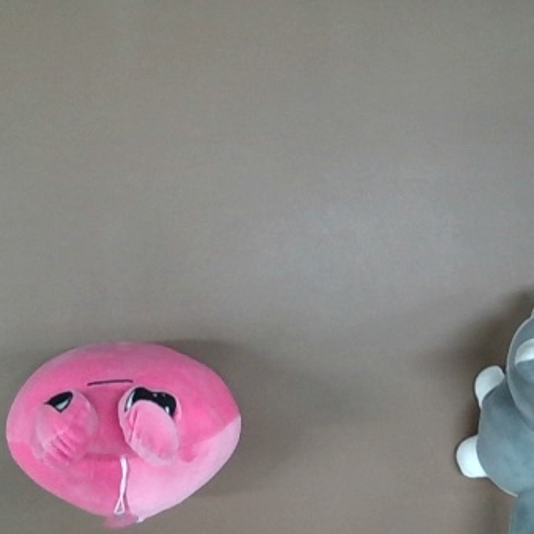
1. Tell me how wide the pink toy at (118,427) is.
16.4 centimetres
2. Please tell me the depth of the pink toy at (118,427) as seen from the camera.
44.3 centimetres
